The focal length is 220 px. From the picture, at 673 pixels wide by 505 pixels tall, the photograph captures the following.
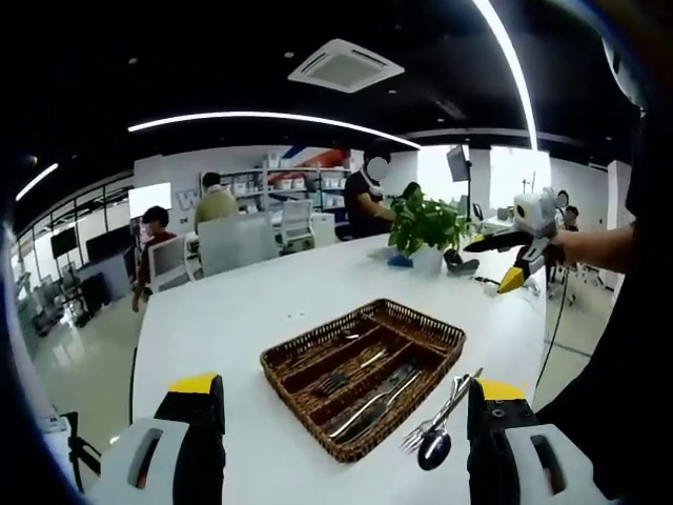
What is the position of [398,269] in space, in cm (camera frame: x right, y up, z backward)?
(21.2, 0.9, -93.3)

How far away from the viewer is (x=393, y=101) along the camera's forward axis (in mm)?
2959

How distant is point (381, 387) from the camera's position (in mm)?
352

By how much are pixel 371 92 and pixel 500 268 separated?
3337 mm

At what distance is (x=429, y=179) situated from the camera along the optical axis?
516.9 centimetres

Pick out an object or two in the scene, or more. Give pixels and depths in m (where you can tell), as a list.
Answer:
- white counter [242, 316]: 0.596 m
- wicker cutlery tray [363, 374]

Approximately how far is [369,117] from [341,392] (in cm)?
483.1

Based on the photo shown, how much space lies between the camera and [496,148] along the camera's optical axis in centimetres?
381.9

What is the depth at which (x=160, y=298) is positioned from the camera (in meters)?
0.681

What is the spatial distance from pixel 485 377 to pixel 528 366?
0.413 feet

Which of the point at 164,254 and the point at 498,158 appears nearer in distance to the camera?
the point at 164,254

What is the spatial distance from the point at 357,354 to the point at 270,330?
23.9 centimetres

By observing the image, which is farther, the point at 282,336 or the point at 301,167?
the point at 301,167

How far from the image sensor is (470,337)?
47.2 cm

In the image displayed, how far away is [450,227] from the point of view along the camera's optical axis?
0.732 metres

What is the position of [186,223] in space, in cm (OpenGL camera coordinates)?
(-336.9, 101.0, -363.9)

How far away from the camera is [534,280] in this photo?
66.4 cm

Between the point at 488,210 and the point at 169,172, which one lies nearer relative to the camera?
the point at 169,172
